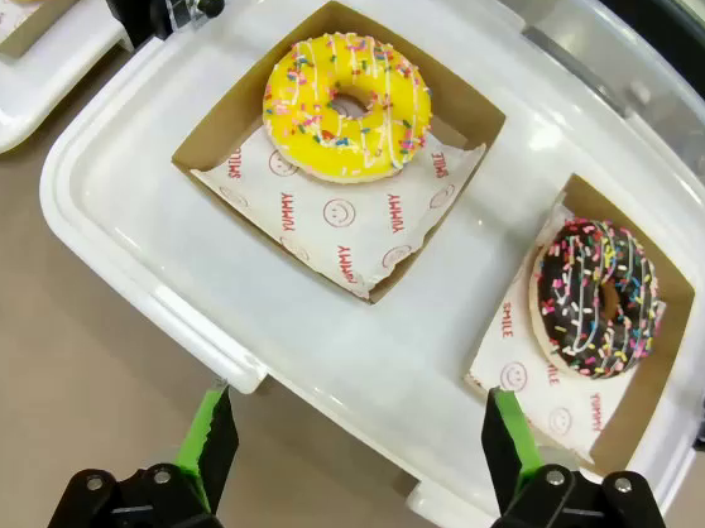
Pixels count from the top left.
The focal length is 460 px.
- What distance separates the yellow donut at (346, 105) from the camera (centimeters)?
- 24.8cm from the camera.
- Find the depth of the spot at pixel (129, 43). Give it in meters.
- It's about 0.249m away.
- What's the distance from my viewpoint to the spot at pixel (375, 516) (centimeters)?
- 23.3cm or so.
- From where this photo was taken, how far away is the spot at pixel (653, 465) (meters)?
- 0.237m or so.
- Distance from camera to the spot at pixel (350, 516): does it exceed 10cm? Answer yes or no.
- Yes
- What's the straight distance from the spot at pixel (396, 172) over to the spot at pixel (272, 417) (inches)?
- My estimate is 6.0in.
